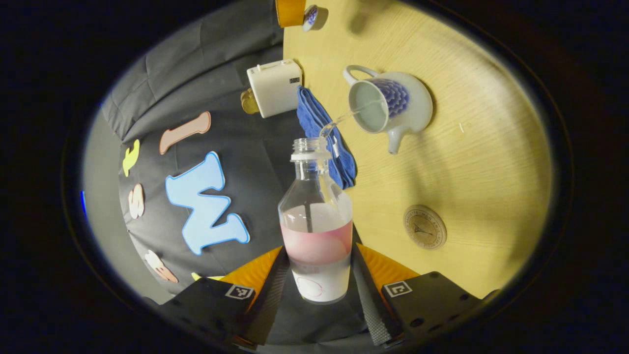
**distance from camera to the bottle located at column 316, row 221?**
The camera is 101 mm from the bottle located at column 316, row 221.

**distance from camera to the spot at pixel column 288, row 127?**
The camera is 508 mm from the spot at pixel column 288, row 127.

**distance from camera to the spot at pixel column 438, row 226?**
The camera is 189 mm from the spot at pixel column 438, row 226.

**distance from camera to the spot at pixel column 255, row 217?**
The camera is 447 mm from the spot at pixel column 255, row 217.

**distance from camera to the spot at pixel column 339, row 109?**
The camera is 325 mm from the spot at pixel column 339, row 109.

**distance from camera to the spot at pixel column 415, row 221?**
The camera is 242 mm from the spot at pixel column 415, row 221.

